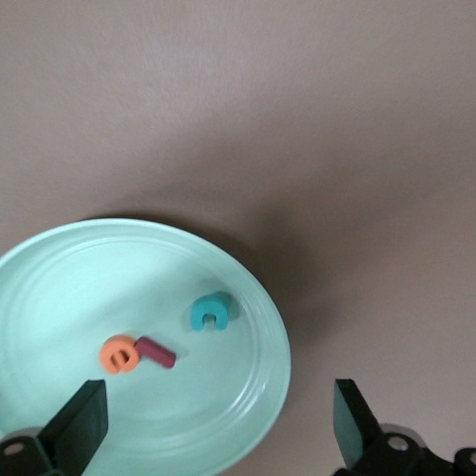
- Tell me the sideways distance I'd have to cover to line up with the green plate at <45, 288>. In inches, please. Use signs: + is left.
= 4.4
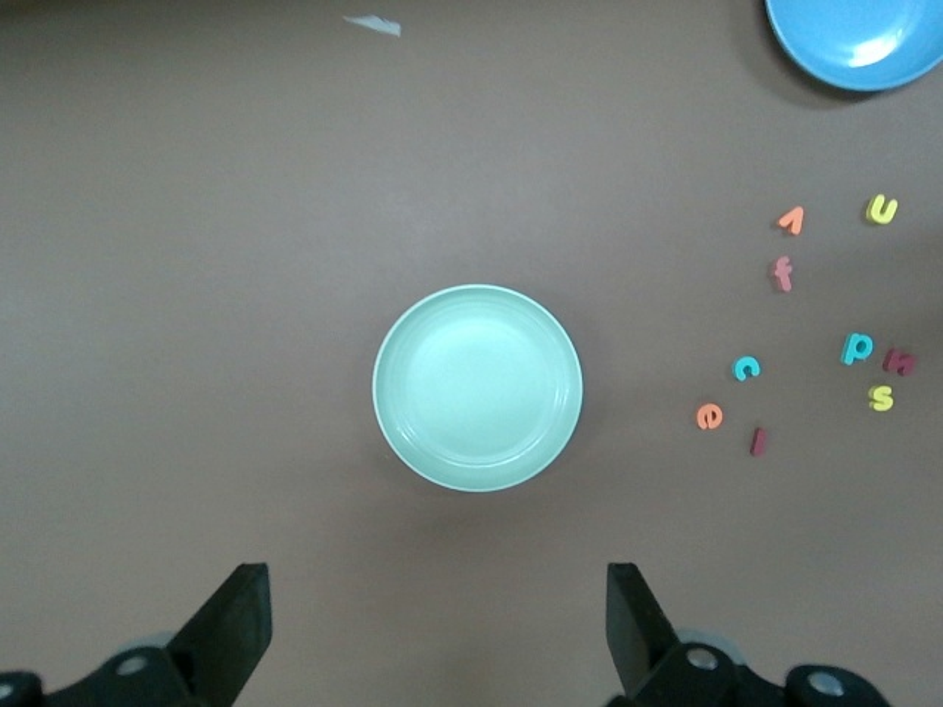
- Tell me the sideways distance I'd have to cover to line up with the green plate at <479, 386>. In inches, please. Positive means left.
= -0.5
